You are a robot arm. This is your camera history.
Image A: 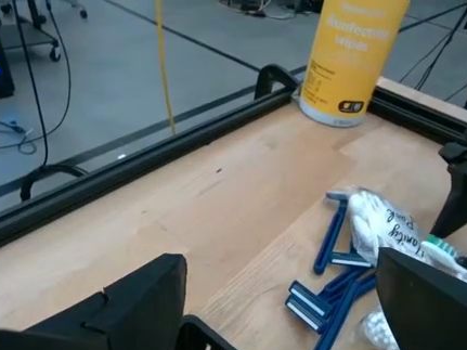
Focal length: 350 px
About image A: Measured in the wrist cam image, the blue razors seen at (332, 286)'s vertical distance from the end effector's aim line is 118 millimetres down.
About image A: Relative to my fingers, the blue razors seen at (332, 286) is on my right.
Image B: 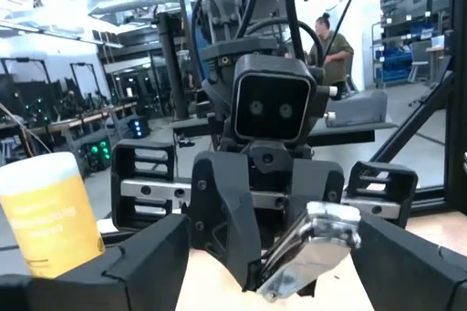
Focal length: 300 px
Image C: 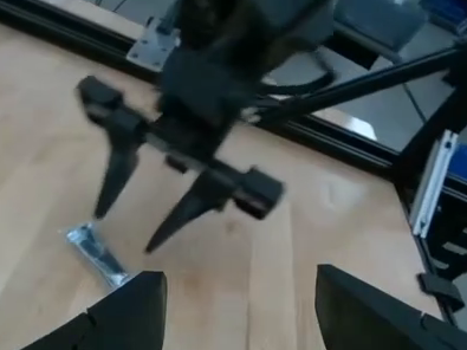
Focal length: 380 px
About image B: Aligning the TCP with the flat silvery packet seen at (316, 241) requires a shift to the right.
